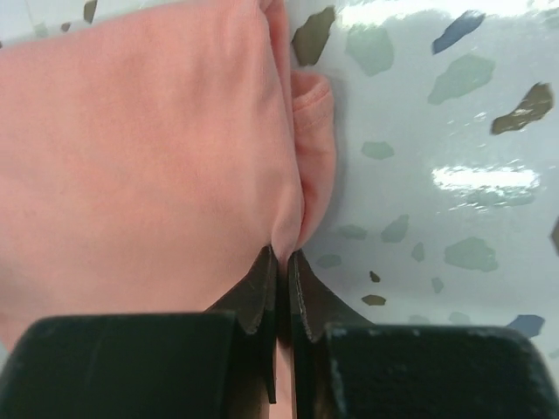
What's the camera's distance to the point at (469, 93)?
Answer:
4.4 inches
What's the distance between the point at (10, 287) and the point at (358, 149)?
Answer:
8.5 inches
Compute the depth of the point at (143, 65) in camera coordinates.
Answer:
5.0 inches
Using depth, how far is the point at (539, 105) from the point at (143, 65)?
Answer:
5.4 inches
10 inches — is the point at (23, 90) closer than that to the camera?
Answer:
yep
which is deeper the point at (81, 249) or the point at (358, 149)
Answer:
the point at (81, 249)
